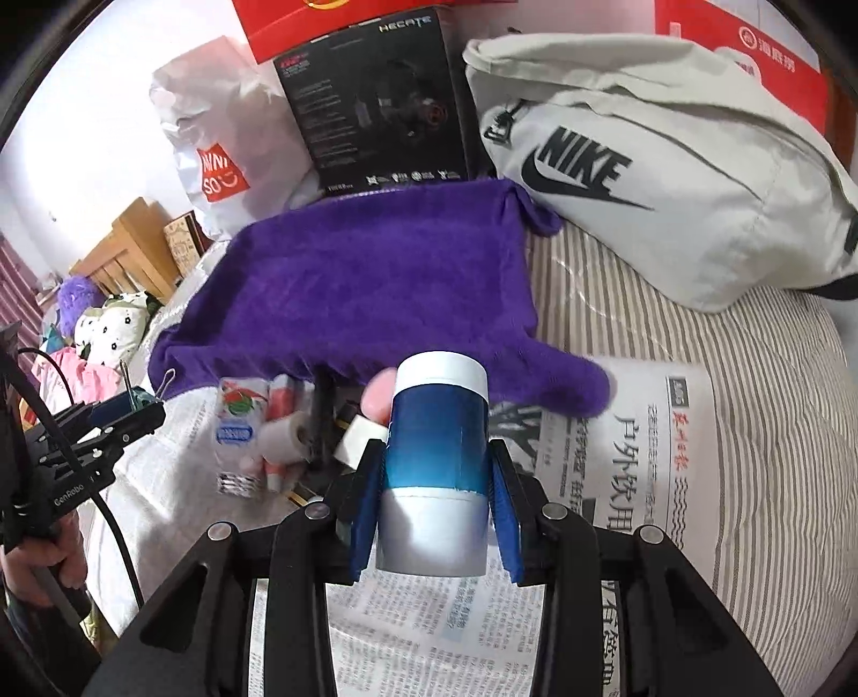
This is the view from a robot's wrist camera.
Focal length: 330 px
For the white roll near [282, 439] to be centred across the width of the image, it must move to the right.
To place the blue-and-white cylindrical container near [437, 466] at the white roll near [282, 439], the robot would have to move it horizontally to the left in the image.
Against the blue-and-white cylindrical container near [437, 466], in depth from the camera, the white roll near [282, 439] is farther.
